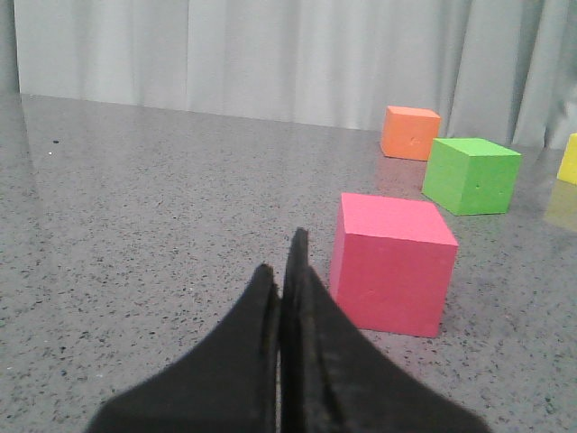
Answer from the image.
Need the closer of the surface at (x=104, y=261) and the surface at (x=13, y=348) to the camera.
The surface at (x=13, y=348).
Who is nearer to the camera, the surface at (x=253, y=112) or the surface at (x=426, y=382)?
The surface at (x=426, y=382).
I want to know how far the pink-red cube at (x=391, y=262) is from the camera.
Approx. 0.240 meters.
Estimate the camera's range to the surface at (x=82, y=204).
Approx. 0.379 meters.
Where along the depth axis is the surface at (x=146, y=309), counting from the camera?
Approx. 0.255 meters.
